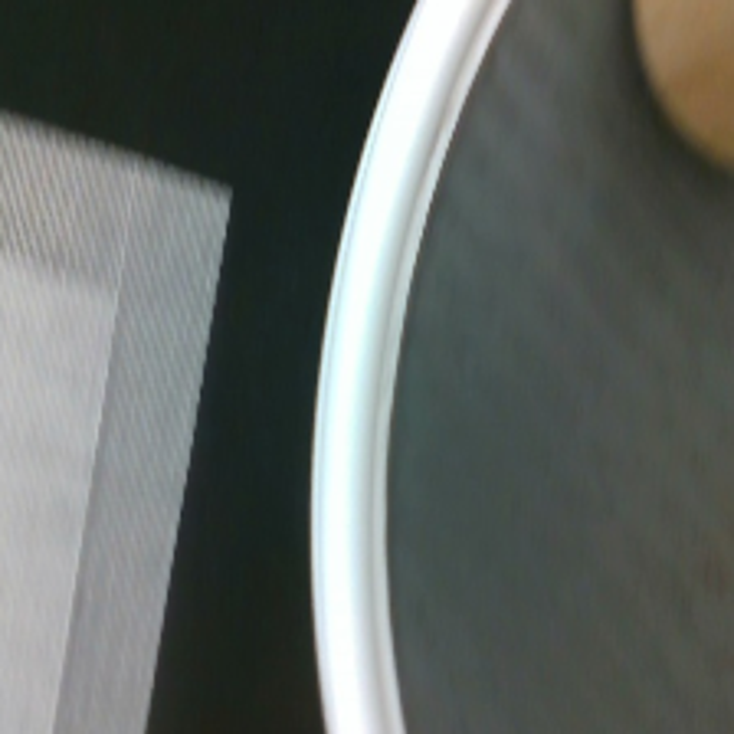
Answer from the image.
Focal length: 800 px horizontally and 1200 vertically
1. Camera distance of the spot at pixel <21, 191>?
around 37 cm
2. Is the spot at pixel <27, 181> more in the foreground than the spot at pixel <650, 129>?
no
3. Where along the depth axis is the spot at pixel <244, 414>, counting from the camera?
around 37 cm
4. Is the spot at pixel <637, 83> nearer the camera than the spot at pixel <54, 201>, or is it the reverse?
the spot at pixel <637, 83>
5. i need the depth for the spot at pixel <581, 119>
around 19 cm
